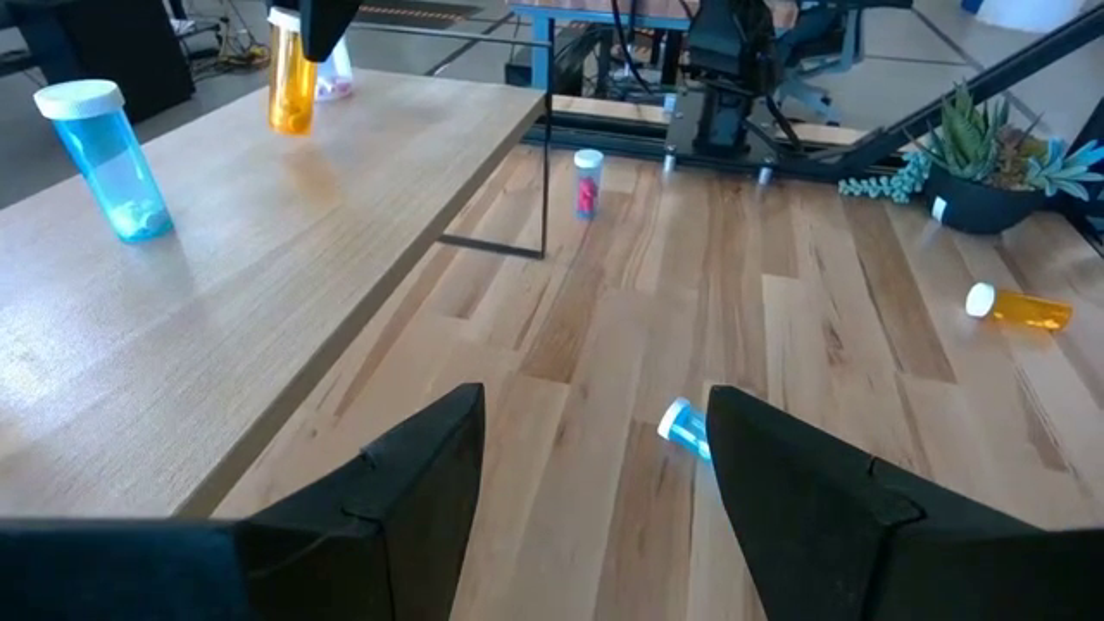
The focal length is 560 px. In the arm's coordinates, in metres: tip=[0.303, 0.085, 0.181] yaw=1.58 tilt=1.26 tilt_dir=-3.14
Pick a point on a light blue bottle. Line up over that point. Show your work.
Light blue bottle: pixel (78, 104)
Going straight down, the gripper lands: below the image
Error right in the image ≈ -0.191 m
Error up in the image ≈ 0.137 m
Image right, in the arm's axes = (cos(yaw), sin(yaw)) = (cos(1.58), sin(1.58)) = (-0.009, 1.000)
Image up, in the arm's axes = (-sin(yaw), cos(yaw)) = (-1.000, -0.009)
Move = error right × image right + error up × image up = -0.191 × (-0.009, 1.000) + 0.137 × (-1.000, -0.009) = (-0.135, -0.192) m
Target = tip + move = (0.303, 0.085) + (-0.135, -0.192) = (0.168, -0.107) m
Length of the move = √((-0.135)² + (-0.192)²) = 0.235 m
Lined up to begin with (within 0.02 m)? 0.235 ≥ 0.02, so no
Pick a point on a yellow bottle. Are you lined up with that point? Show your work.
Yellow bottle: pixel (294, 71)
Going straight down, the gripper lands: below the image
Error right in the image ≈ -0.148 m
Error up in the image ≈ 0.230 m
Image right, in the arm's axes = (cos(yaw), sin(yaw)) = (cos(1.58), sin(1.58)) = (-0.009, 1.000)
Image up, in the arm's axes = (-sin(yaw), cos(yaw)) = (-1.000, -0.009)
Move = error right × image right + error up × image up = -0.148 × (-0.009, 1.000) + 0.230 × (-1.000, -0.009) = (-0.229, -0.150) m
Target = tip + move = (0.303, 0.085) + (-0.229, -0.150) = (0.074, -0.065) m
Length of the move = √((-0.229)² + (-0.150)²) = 0.274 m
Lined up (within 0.02 m)? 0.274 ≥ 0.02, so no
